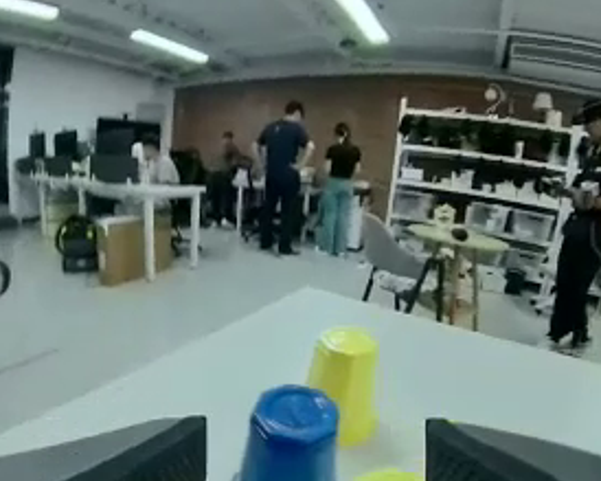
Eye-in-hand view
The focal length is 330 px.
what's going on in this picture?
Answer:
a gripper is over a white table with upside-down plastic cups, in an office-like room where several people are standing or working at desks.
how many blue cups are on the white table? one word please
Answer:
one
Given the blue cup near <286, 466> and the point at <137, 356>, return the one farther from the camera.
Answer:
The point at <137, 356> sits farther back.
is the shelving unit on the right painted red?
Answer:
no, the shelving unit on the right is white.
